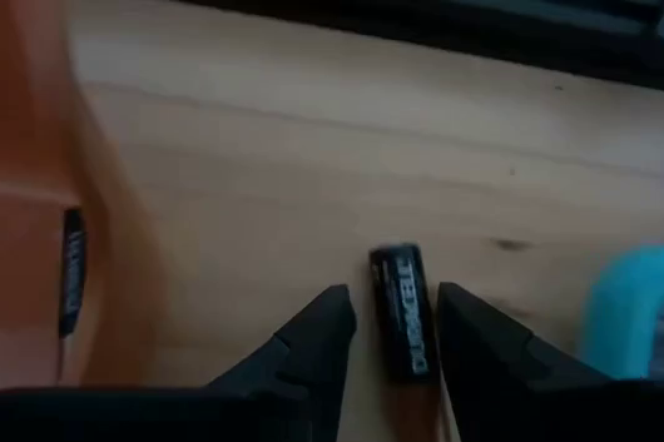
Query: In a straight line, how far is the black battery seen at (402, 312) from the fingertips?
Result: 1.3 centimeters
